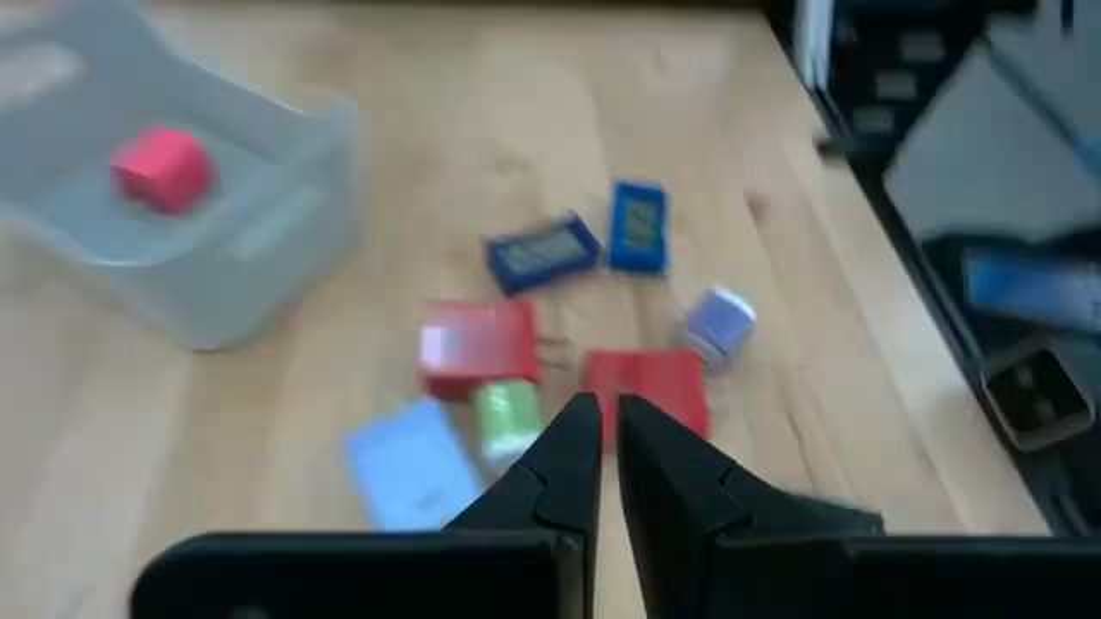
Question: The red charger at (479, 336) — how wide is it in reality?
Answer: I'd estimate 5.6cm.

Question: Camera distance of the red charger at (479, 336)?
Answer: I'd estimate 27.8cm.

